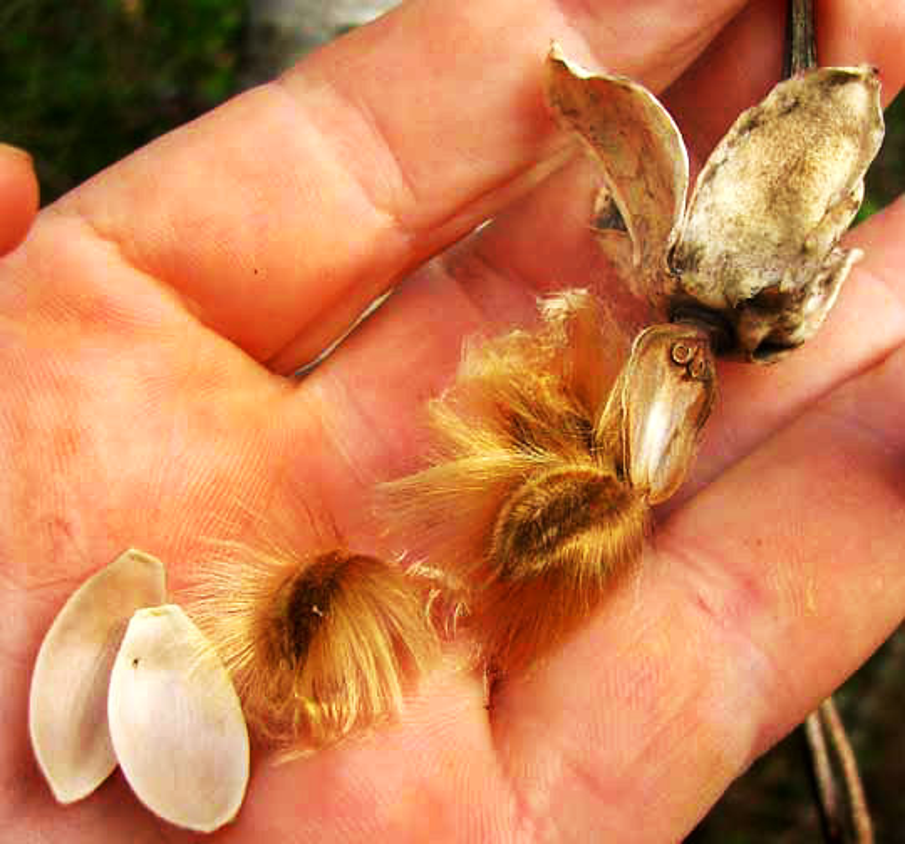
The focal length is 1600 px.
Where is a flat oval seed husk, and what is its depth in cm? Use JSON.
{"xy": [86, 674], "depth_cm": 15.1}
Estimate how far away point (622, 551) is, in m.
0.15
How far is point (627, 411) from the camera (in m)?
0.16
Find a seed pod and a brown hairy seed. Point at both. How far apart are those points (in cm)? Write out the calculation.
Seed pod: at (734, 198), depth ≈ 15.6 cm
Brown hairy seed: at (527, 481), depth ≈ 15.4 cm
Difference across the image ≈ 3.4 cm
Depth difference = 15.6 − 15.4 = 0.2 cm
Distance = √(difference across the image² + depth difference²) = √(3.4² + 0.2²) = 3.4 cm
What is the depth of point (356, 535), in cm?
16.1
